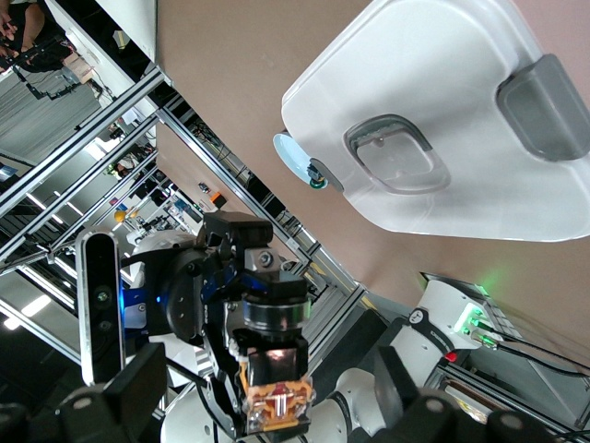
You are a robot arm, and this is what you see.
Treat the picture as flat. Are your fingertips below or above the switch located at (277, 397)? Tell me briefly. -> The fingertips appear above the switch located at (277, 397) in the picture.
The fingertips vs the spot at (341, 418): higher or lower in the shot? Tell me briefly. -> The fingertips are higher in the shot.
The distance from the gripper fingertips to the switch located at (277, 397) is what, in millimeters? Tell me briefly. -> About 41mm straight-line.
